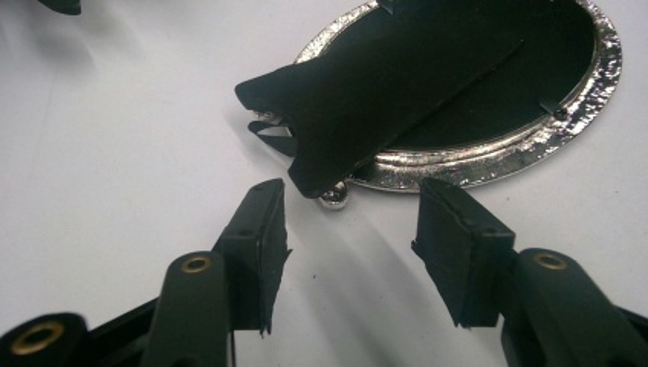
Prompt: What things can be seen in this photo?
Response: A picture frame lying face down and gripper fingers

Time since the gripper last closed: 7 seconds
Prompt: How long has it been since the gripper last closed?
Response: It has been 7 seconds since the gripper last closed.

Prompt: Can you tell how far the black stand at 382,84 is from the camera (centimeters)? No need to be exact. Reply in plain English.
Response: Close to 14cm.

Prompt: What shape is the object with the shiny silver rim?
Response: Oval

Prompt: How far away does the point at 251,95 sit from the point where this was shot (centimeters)? No need to be exact. Reply in plain English.
Response: Roughly 14cm.

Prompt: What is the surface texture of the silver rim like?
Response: The silver rim has a bumpy, hammered-looking texture that catches the light.

Prompt: Is it the case that the point at 205,31 is closer to the camera than the point at 275,81? Write 1 for yes and 0 for no.
Response: 0

